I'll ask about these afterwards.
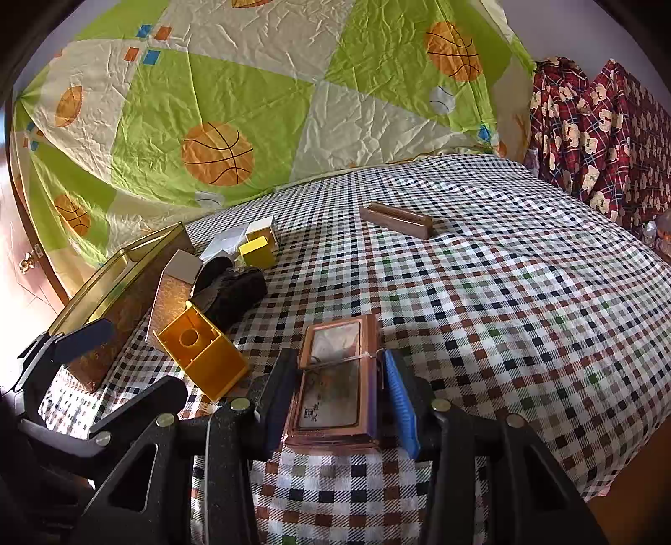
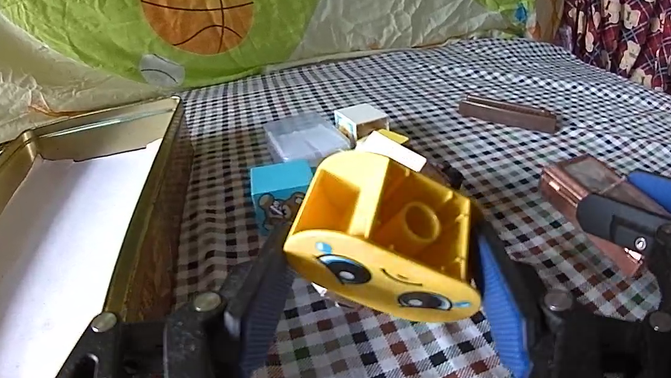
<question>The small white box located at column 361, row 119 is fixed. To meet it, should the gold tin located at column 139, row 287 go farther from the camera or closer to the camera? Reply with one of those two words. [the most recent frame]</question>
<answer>Farther.</answer>
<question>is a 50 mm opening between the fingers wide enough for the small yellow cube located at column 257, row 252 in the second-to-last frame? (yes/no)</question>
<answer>Yes.</answer>
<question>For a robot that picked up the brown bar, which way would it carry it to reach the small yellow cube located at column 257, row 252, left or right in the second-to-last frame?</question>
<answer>Left.</answer>
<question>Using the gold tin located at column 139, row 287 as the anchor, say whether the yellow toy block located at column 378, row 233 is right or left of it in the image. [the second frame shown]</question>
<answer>Right.</answer>
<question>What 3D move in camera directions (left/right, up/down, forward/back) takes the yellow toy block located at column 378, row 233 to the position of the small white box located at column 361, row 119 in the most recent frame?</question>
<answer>Left by 16 mm, up by 39 mm, forward by 201 mm.</answer>
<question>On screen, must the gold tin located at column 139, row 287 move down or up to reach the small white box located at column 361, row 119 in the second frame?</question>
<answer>Up.</answer>
